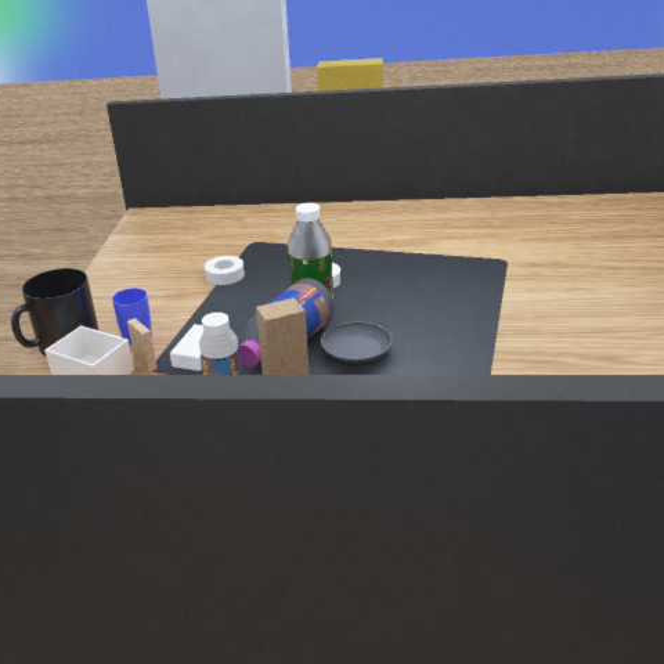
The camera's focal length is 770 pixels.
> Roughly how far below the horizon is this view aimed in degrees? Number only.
32
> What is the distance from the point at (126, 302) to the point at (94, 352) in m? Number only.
0.08
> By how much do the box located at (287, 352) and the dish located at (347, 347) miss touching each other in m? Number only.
0.05
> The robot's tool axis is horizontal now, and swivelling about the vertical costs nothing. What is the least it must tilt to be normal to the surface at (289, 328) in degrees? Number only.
0
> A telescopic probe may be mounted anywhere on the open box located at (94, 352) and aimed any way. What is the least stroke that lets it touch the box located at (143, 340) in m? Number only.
0.01
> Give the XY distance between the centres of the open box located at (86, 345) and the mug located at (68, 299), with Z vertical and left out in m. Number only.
0.10
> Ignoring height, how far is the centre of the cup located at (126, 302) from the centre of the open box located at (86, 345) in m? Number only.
0.10
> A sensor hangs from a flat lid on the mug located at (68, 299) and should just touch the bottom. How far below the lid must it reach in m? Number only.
0.09
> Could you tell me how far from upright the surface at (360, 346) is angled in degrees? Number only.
90
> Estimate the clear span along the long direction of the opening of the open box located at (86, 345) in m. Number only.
0.08
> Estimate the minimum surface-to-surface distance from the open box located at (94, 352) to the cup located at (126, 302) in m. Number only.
0.04
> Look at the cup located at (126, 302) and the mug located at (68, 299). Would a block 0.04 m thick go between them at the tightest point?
No.
